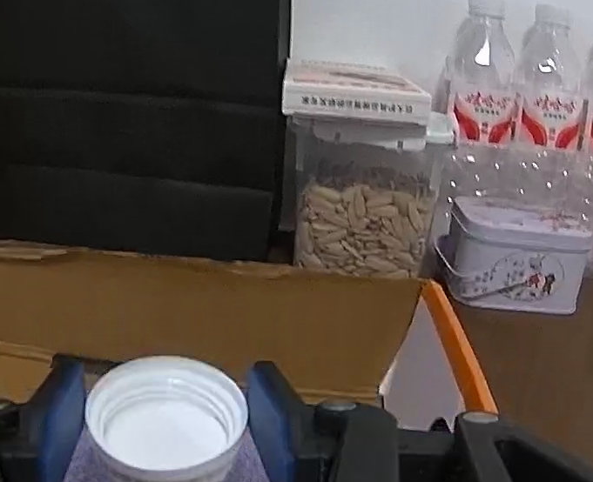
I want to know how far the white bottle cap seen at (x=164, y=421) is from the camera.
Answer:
5.1 inches
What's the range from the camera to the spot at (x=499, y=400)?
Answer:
13.8 inches
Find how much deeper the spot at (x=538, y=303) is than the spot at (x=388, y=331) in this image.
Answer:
5.6 inches
